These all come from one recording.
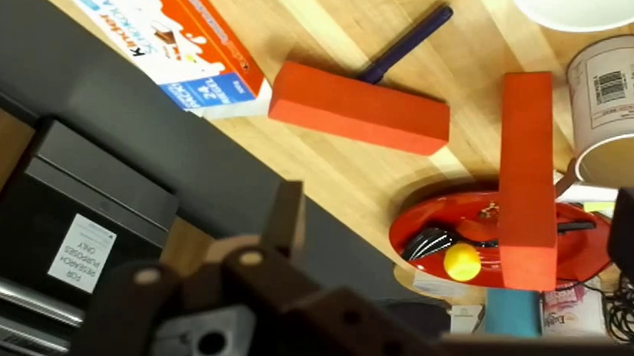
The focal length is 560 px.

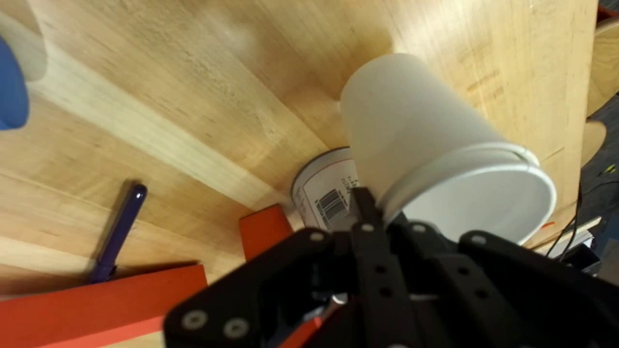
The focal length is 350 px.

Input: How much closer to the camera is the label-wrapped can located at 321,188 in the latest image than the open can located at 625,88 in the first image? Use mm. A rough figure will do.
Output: 127
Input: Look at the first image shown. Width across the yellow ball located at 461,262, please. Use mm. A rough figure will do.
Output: 46
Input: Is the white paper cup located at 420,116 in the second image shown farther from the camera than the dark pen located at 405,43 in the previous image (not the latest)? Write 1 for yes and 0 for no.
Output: 0
